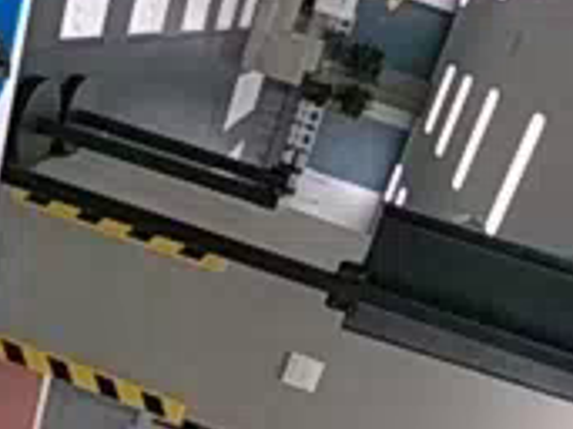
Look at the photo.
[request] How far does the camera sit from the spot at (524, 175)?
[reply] Depth: 6.18 meters.
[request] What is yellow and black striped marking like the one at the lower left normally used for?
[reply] Warning people of a hazard
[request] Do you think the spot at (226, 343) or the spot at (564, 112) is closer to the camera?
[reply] The spot at (226, 343) is closer to the camera.
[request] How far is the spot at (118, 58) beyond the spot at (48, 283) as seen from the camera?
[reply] The spot at (118, 58) is 0.64 meters farther back.
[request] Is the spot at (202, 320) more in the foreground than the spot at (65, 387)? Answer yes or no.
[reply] yes
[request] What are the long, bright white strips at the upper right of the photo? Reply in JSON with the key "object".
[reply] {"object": "lights"}
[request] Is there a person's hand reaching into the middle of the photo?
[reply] No, there is no hand in the middle of the photo.
